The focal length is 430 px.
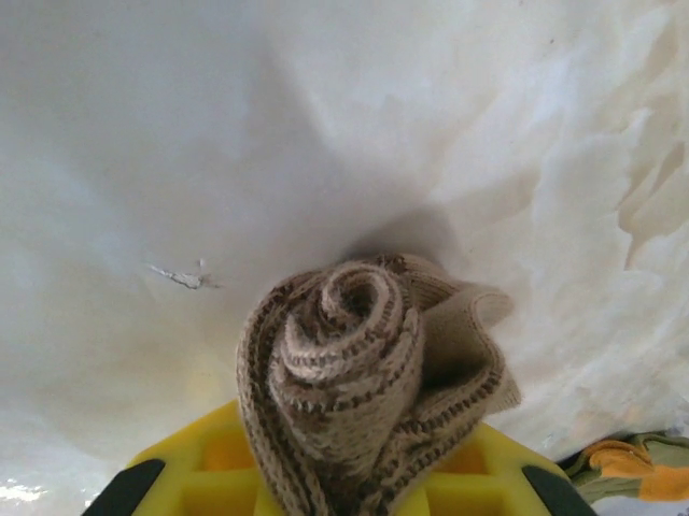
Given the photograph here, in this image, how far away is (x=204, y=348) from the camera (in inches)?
3.51

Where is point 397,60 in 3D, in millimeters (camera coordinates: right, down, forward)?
(9, -31, 65)

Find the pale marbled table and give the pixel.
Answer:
[162, 140]

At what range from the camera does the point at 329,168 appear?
0.07 meters

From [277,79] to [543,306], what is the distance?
110 millimetres

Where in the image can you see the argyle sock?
[361, 371]

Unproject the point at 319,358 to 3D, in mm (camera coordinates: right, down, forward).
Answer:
(-3, 14, 63)

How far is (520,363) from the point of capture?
153 mm

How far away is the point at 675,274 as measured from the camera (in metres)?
0.15

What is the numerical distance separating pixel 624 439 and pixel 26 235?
373 mm

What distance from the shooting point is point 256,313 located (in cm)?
7.7

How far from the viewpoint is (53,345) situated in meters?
0.07

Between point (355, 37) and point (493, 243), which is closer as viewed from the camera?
point (355, 37)

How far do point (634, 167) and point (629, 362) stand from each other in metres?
0.13

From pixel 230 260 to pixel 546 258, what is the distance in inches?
3.36

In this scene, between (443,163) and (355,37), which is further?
(443,163)

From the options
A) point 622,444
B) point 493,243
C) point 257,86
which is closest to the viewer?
point 257,86

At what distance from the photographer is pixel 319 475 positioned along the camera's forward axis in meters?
0.06

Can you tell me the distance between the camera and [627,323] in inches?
6.54
